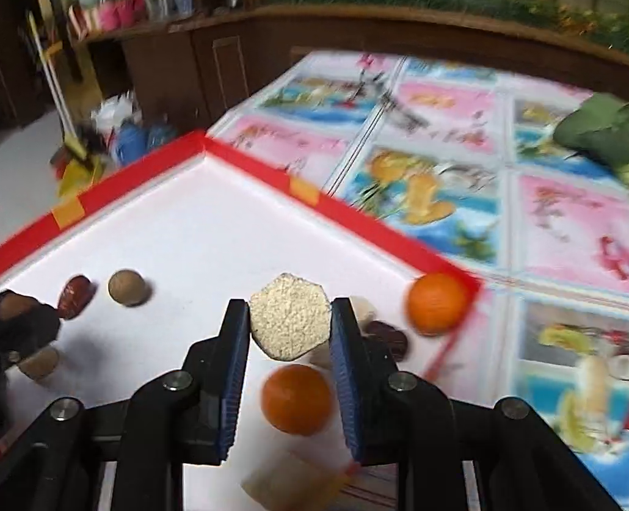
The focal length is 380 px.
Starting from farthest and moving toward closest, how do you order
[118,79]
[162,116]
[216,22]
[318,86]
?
[118,79]
[162,116]
[216,22]
[318,86]

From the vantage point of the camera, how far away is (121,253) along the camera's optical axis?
0.758ft

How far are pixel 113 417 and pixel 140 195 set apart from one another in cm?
24.1

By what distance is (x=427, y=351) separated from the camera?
0.598 ft

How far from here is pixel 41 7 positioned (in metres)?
1.27

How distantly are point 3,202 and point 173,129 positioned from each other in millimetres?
1314

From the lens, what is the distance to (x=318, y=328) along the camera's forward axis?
0.12 m

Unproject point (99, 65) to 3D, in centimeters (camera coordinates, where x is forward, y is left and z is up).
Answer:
(147.1, 106.6, 92.7)

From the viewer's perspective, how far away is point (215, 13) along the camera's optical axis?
112.6 cm

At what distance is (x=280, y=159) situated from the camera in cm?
32.1

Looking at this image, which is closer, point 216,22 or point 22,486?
point 22,486

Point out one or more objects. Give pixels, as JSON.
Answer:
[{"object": "leafy green vegetable", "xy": [608, 135]}, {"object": "dark date-like fruit", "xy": [389, 337]}]

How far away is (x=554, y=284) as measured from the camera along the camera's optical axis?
0.683ft

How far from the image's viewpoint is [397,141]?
0.34 m

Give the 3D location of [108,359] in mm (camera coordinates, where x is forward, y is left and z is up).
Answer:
(177, 110, -59)

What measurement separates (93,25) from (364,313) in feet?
5.85

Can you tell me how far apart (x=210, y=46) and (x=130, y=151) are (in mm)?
554

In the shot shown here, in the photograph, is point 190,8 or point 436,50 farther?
point 190,8
